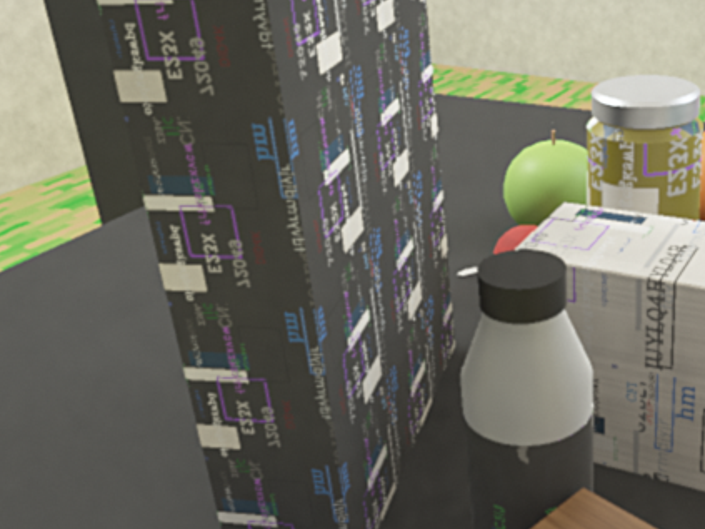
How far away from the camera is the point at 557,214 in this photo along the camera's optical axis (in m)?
0.42

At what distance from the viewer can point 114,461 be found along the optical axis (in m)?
0.47

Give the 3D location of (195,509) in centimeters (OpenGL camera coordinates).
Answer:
(-6.8, -10.9, -42.3)

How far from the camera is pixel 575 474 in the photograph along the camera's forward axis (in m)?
0.31

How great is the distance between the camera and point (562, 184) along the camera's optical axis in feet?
1.93

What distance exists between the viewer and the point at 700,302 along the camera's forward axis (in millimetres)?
342

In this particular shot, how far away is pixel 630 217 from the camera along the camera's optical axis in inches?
15.94

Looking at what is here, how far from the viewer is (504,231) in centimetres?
65.2

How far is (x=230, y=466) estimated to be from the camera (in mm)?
360

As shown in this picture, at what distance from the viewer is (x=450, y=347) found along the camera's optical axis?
50.6cm
